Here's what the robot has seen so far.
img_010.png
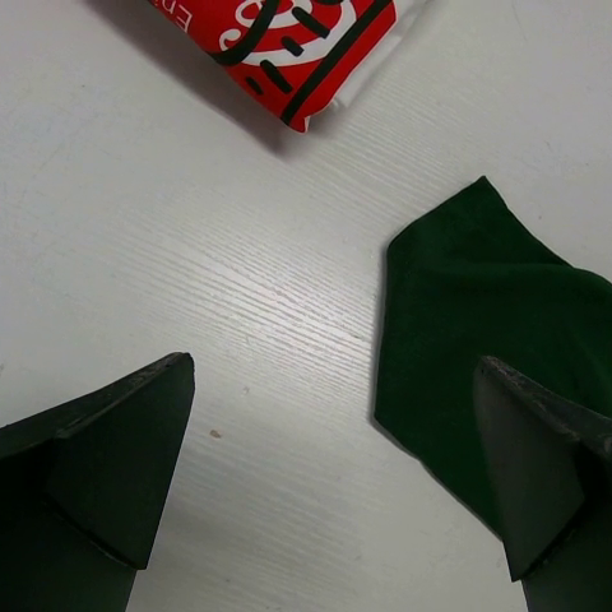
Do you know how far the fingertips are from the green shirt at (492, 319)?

Something like 215 mm.

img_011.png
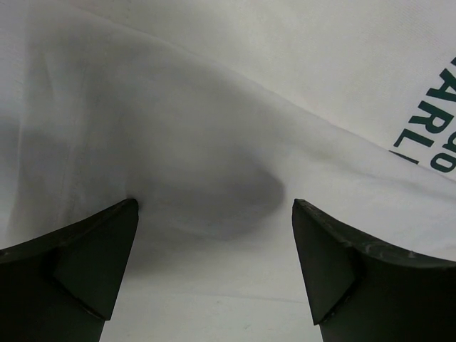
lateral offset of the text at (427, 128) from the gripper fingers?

Around 126 mm right.

